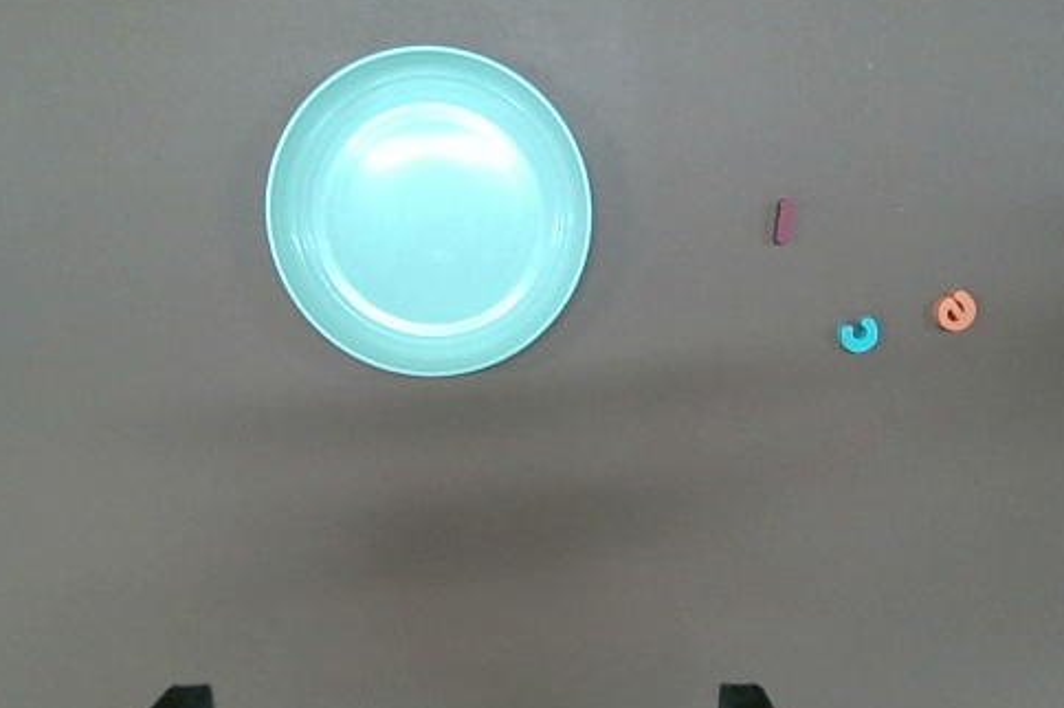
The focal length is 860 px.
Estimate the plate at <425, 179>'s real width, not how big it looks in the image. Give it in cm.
20 cm
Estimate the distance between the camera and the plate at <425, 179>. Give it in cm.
53 cm
